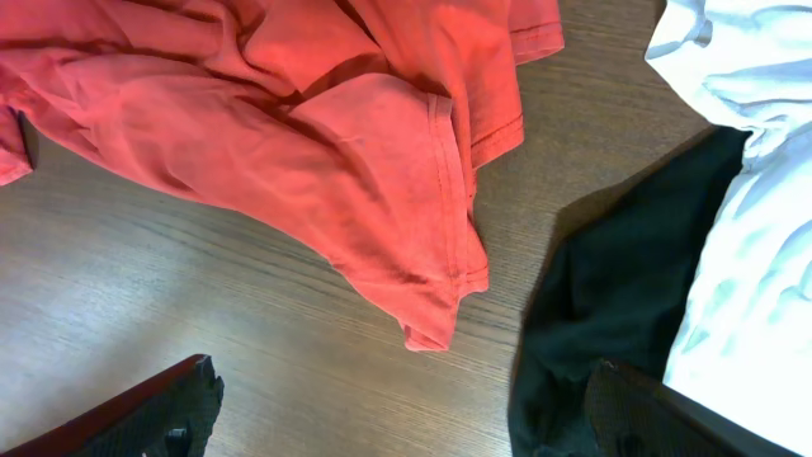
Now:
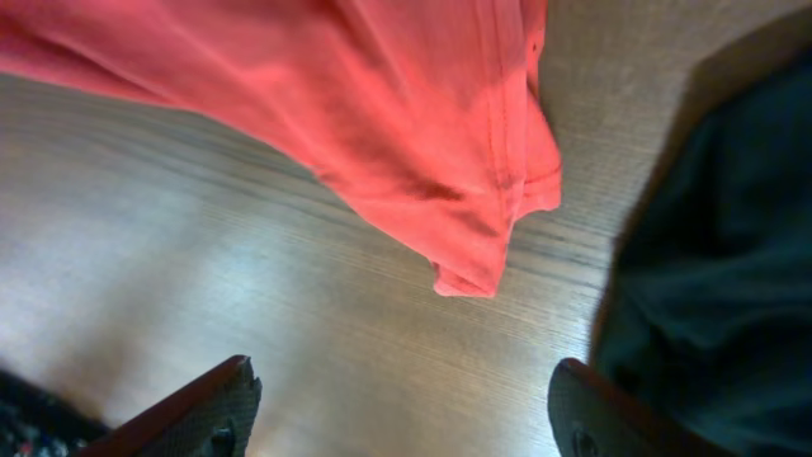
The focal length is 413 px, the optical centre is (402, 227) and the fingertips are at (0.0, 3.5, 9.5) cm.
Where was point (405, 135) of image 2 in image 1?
[393, 242]
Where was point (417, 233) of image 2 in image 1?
[397, 305]
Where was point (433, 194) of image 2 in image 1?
[408, 280]
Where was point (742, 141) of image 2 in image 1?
[582, 255]
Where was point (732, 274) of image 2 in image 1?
[585, 333]
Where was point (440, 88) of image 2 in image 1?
[416, 216]
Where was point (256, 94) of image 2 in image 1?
[294, 211]
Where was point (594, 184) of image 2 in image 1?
[508, 276]
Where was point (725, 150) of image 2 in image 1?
[574, 259]
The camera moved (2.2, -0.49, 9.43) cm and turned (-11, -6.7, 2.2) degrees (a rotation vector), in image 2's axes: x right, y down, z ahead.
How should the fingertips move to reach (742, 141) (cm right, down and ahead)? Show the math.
Same point in image 1: (582, 255)
Lens distortion: small
With the camera's turn undone = (582, 255) rotated by (11, 6.7, -2.2) degrees = (644, 166)
Shift in x = 644 - 742 = -98 px
Pixels from centre = 644 - 402 = 242 px
Depth = (focal length * move right - pixels from centre * move ahead) / shift = (413 * 2.2 - 242 * 9.43) / (-98) = (908.6 - 2282.06) / (-98) = -1373.46 / (-98) = 14.0 cm
Right of the camera ~ 11.7 cm
Down from the camera ~ -3.0 cm
From the fingertips = (right, down, depth) - fingertips = (11.7, -3.0, 14.0) - (0.0, 3.5, 9.5) = (11.7, -6.5, 4.5) cm
Between the fingers? no
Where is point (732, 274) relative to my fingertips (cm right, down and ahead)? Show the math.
Same point in image 1: (585, 333)
Lens distortion: small
With the camera's turn undone = (585, 333) rotated by (11, 6.7, -2.2) degrees = (642, 247)
Shift in x = 642 - 732 = -90 px
Pixels from centre = 642 - 402 = 240 px
Depth = (focal length * move right - pixels from centre * move ahead) / shift = (413 * 2.2 - 240 * 9.43) / (-90) = (908.6 - 2263.2) / (-90) = -1354.6 / (-90) = 15.1 cm
Right of the camera ~ 12.3 cm
Down from the camera ~ 1.7 cm
From the fingertips = (right, down, depth) - fingertips = (12.3, 1.7, 15.1) - (0.0, 3.5, 9.5) = (12.3, -1.8, 5.6) cm
Between the fingers? no
